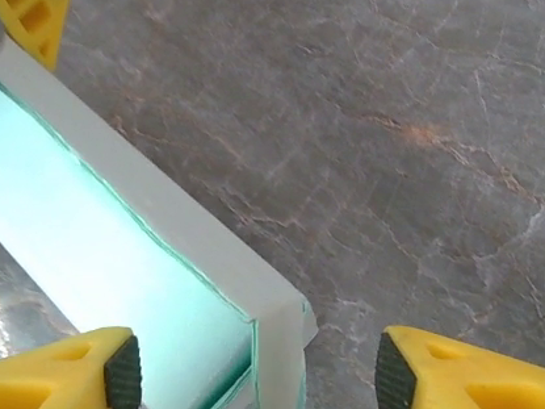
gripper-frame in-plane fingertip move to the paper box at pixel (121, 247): Left: 3.1cm, up: 0.3cm
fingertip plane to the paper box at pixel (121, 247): 2.8cm
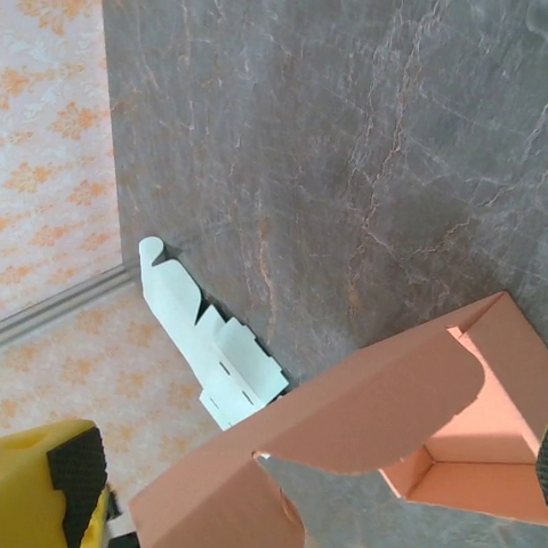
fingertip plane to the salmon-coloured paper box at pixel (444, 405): 4.8cm
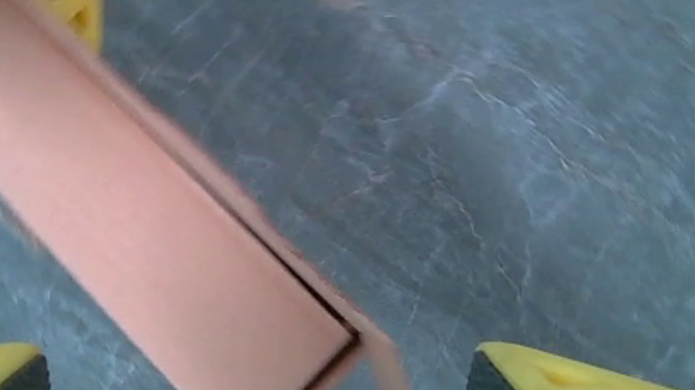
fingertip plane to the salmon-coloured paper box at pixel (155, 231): 6.9cm
